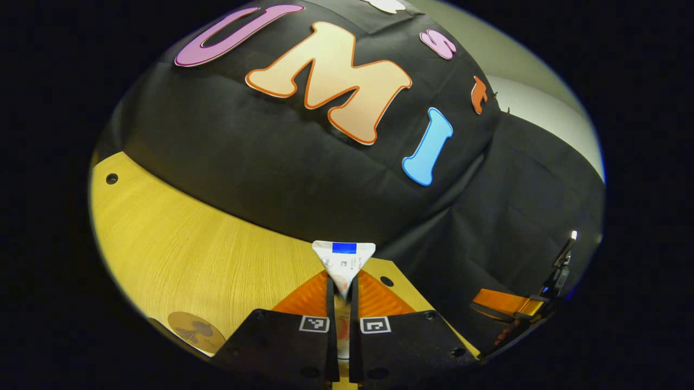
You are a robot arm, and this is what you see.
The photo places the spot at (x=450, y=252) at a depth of 23 in.
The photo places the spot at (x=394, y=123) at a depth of 16 in.
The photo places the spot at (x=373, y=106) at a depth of 14 in.
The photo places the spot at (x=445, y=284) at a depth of 21 in.
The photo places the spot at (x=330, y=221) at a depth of 18 in.
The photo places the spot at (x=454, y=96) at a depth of 17 in.
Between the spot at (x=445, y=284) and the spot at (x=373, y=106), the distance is 30 in.
